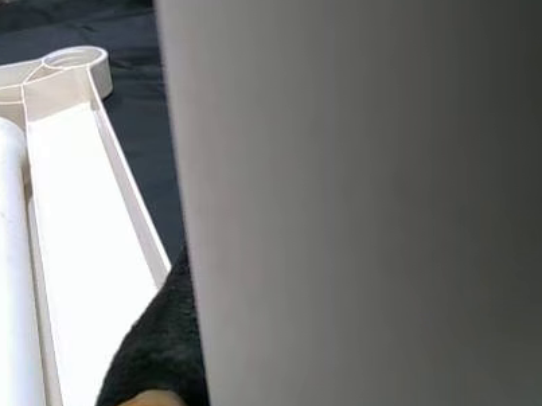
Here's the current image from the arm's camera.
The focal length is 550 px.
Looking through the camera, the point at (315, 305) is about 2.2 in away.
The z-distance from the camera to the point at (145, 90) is 17.3 in.
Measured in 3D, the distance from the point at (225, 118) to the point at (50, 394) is 6.7 in.
